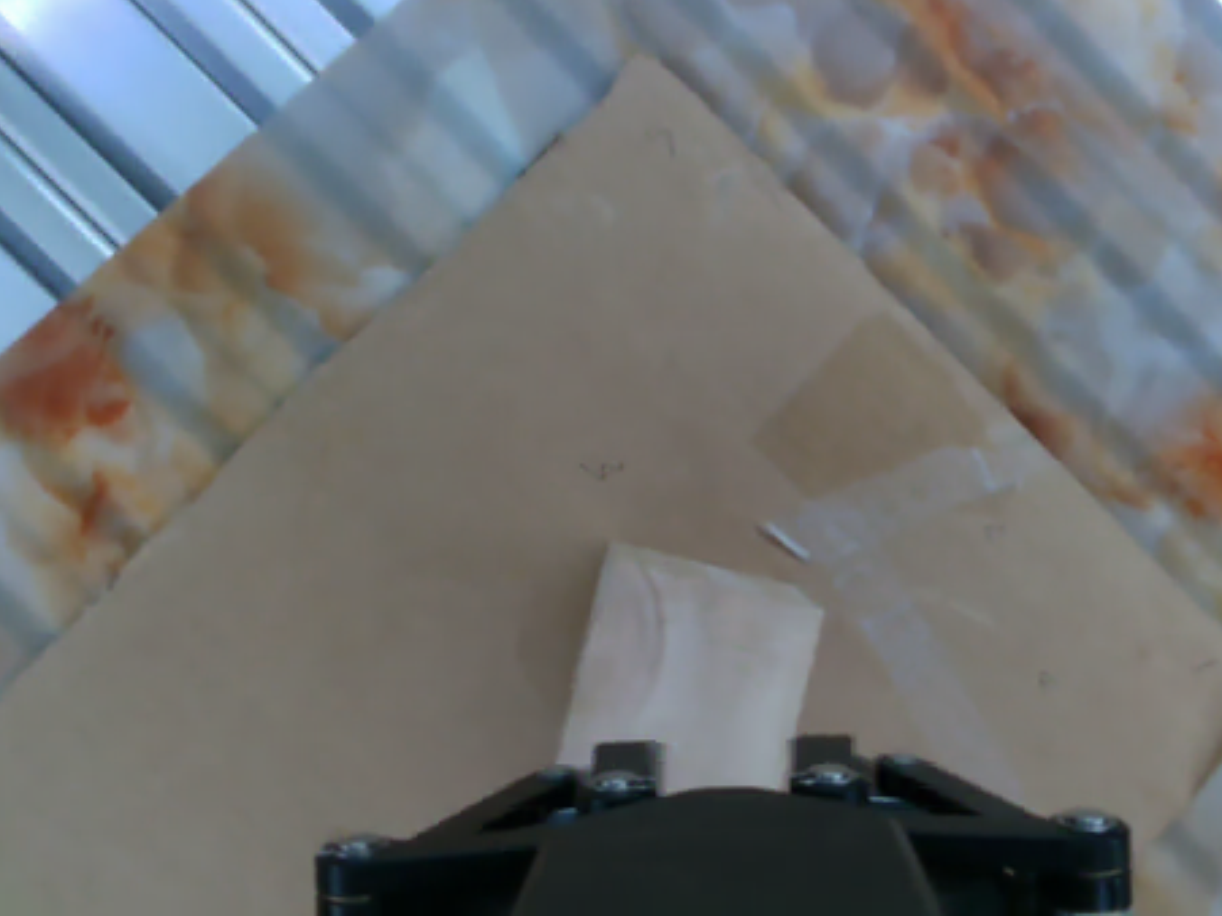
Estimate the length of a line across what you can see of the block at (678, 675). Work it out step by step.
Actual size: about 6.0 cm
Opposite edges: (581, 651), (802, 707)
Size in the image = sqrt((802 - 581)^2 + (707 - 651)^2) = 228 px
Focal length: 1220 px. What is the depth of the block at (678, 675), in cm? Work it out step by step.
Depth = focal length * actual size / size in the image = 1220 * 6.0 / 228 = 32.1 cm
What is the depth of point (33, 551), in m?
0.37
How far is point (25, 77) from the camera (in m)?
0.37
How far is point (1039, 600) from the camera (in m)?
0.40
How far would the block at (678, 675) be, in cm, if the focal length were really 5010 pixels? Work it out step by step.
Depth = focal length * actual size / size in the image = 5010 * 6.0 / 228 = 131.8 cm
